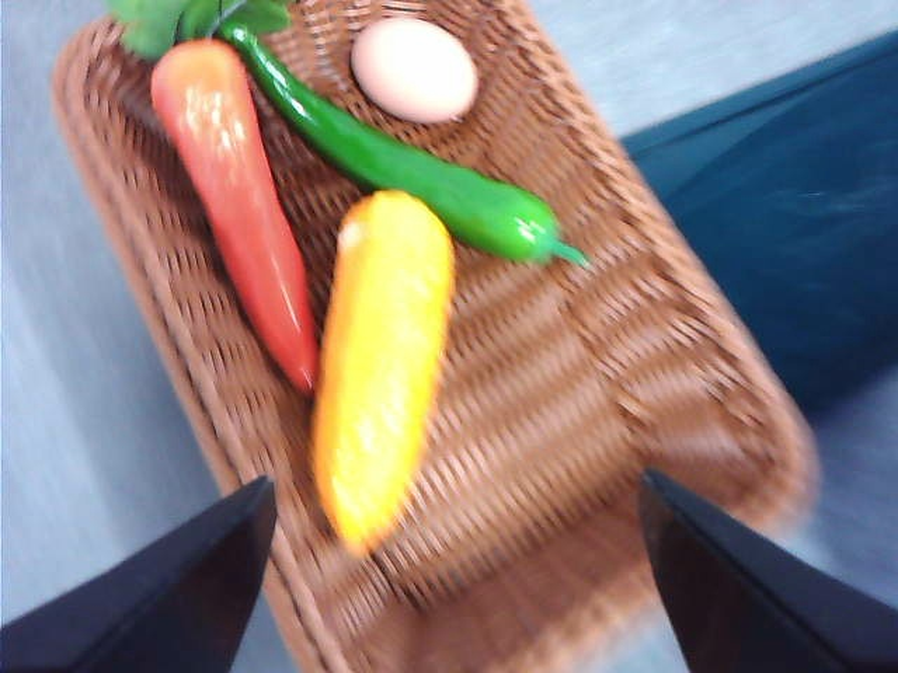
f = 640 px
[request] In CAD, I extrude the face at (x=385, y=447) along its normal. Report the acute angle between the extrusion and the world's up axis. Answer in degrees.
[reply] 21 deg
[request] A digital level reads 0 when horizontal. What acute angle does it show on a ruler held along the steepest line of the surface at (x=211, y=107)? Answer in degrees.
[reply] 28 deg
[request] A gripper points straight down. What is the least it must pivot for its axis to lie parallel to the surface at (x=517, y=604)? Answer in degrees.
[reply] 17 deg
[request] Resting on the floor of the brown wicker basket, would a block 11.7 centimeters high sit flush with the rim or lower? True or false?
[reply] false
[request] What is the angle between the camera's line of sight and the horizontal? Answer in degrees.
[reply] 73 deg
